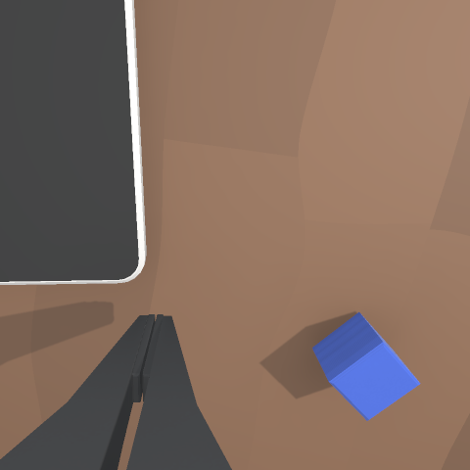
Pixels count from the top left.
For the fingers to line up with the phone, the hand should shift 4 cm left.
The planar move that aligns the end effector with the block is 7 cm right and 2 cm down.
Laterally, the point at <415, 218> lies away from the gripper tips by 10 cm right.
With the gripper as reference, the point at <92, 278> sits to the left.
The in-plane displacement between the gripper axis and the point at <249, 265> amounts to 3 cm right and 1 cm up.
